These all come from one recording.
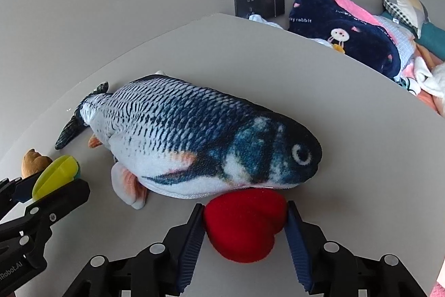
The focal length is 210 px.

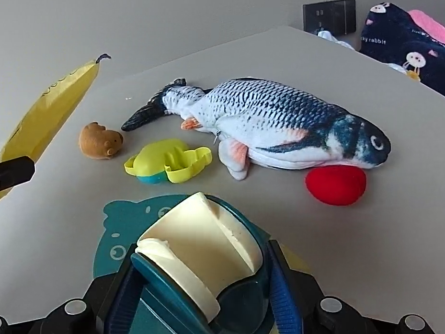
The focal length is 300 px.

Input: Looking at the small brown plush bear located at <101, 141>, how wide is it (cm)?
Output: 3.3
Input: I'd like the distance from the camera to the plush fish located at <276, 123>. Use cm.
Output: 22.1
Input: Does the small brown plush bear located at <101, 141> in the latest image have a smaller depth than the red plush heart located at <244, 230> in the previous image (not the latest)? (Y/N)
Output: N
